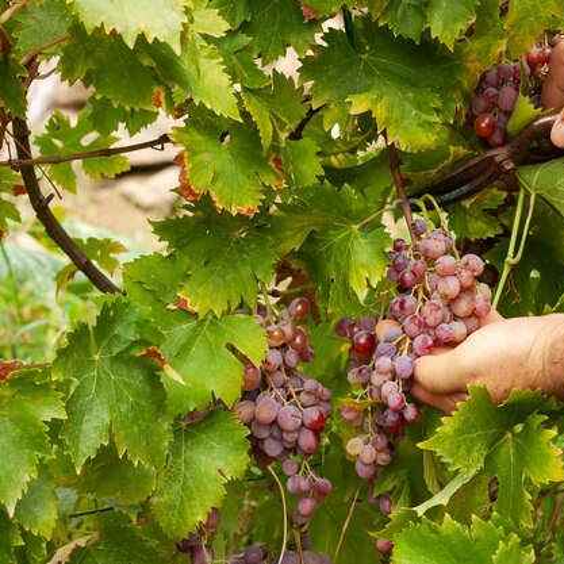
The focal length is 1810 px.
Before I do anything, I need to know how wide the vine branch at x=50, y=218 is.
0.01 m
How long is it, the green grape leaf at x=114, y=387?
(A) 0.10 m
(B) 0.06 m
(C) 0.03 m
(D) 0.02 m
(A)
distance from camera to the pruning shears?
(A) 0.46 m
(B) 0.77 m
(C) 1.29 m
(C)
